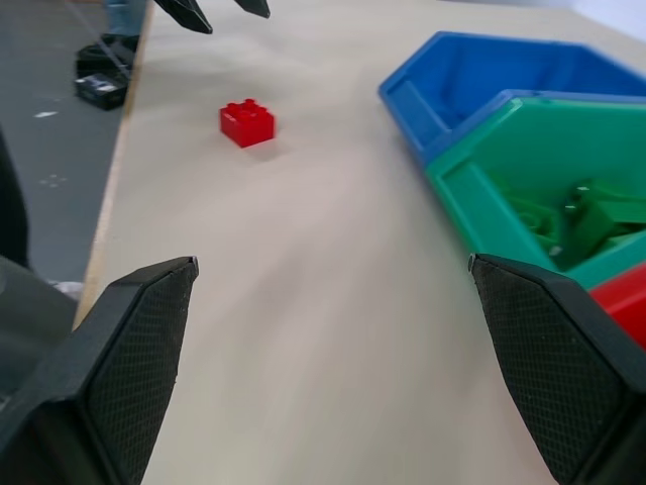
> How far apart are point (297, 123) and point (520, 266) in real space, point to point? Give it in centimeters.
28.9 cm
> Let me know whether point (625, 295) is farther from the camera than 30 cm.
nope
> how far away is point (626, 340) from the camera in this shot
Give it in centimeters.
6.2 cm
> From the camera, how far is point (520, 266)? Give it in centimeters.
8.7 cm
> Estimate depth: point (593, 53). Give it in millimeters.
314 mm
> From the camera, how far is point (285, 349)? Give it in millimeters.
190 mm
